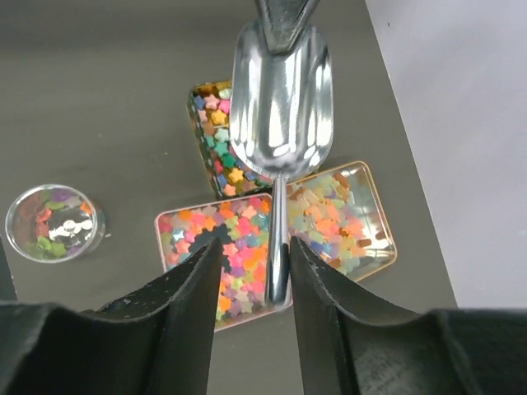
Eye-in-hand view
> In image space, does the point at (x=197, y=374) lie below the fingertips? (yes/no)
Yes.
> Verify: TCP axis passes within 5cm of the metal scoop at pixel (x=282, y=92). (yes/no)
yes
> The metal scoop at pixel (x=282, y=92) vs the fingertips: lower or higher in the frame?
The metal scoop at pixel (x=282, y=92) is higher in the frame.
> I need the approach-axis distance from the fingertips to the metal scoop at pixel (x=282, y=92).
The forward distance from the fingertips along the approach axis to the metal scoop at pixel (x=282, y=92) is 9.3cm.
